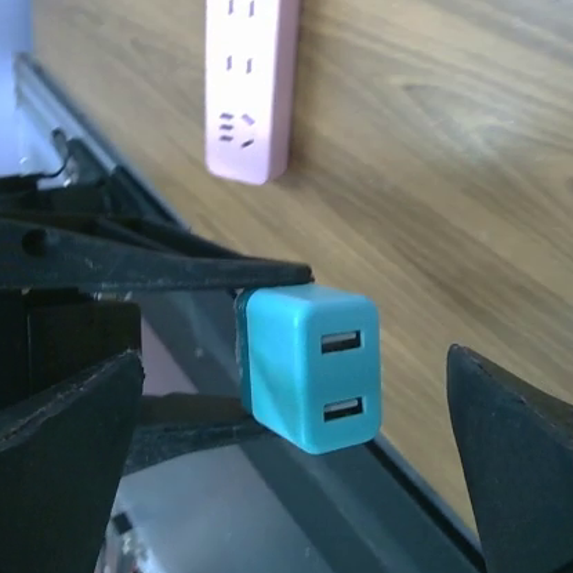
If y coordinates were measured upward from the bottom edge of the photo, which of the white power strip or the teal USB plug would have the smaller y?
the teal USB plug
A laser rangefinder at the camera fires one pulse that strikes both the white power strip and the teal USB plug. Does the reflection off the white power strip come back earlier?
no
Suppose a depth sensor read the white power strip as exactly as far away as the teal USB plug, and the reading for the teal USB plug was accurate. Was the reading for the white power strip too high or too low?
too low
